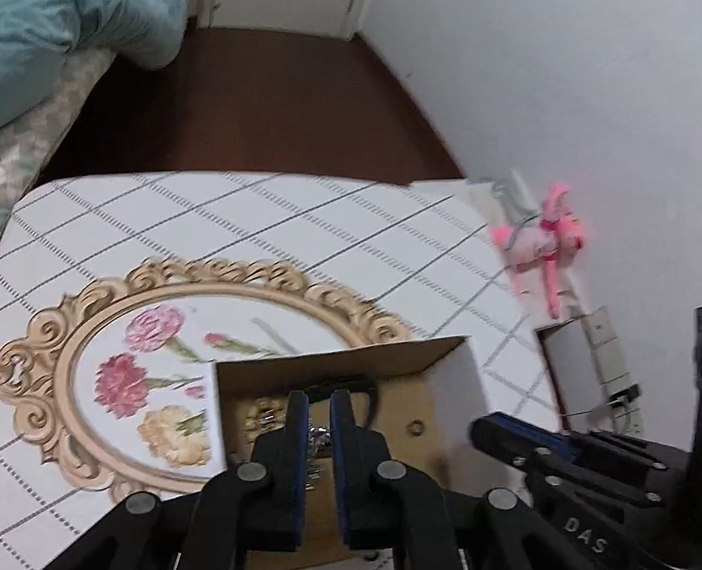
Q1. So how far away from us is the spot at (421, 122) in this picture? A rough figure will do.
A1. 5 feet.

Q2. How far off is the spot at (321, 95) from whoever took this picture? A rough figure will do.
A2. 4 feet.

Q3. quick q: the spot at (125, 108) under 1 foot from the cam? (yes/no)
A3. No.

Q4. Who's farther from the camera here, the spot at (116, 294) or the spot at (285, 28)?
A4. The spot at (285, 28).

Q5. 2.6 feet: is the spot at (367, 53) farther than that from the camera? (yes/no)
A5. Yes.

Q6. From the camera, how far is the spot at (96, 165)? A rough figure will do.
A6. 3 feet.

